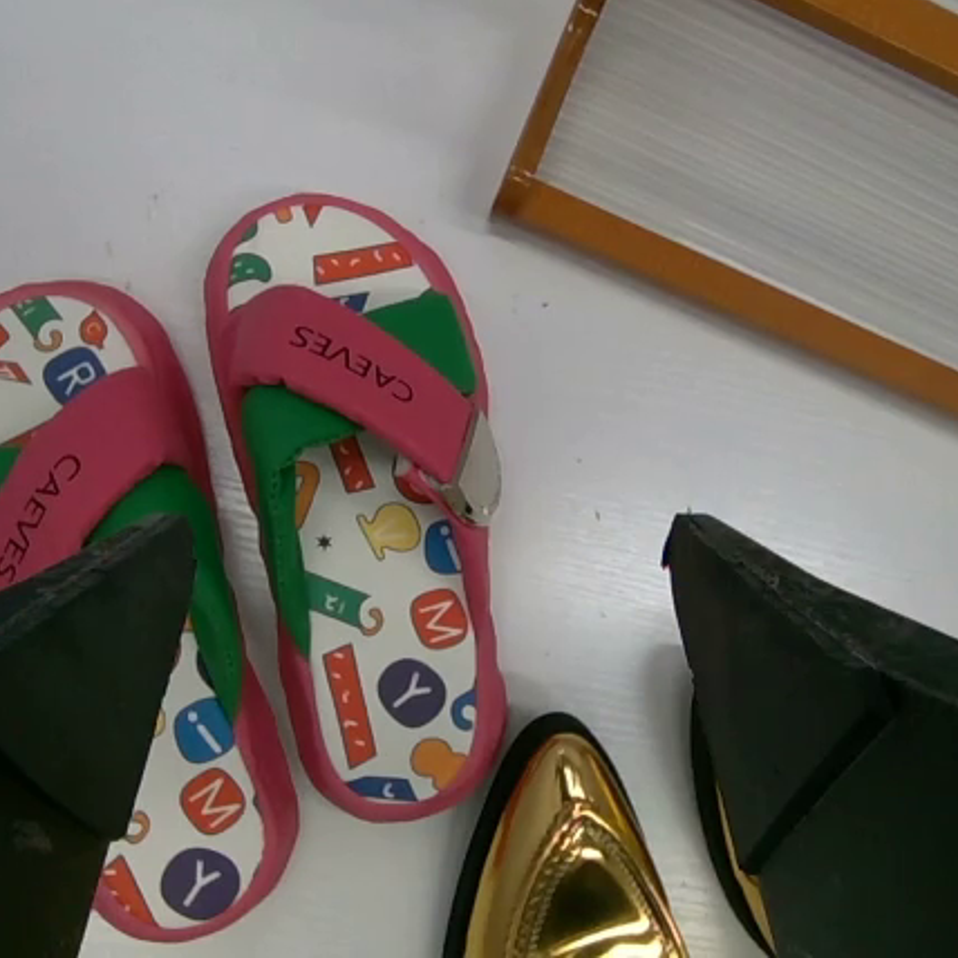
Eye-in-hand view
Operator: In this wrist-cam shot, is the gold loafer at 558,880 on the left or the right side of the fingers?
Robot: right
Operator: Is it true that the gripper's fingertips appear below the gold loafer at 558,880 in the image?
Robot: no
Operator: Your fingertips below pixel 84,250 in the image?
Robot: yes
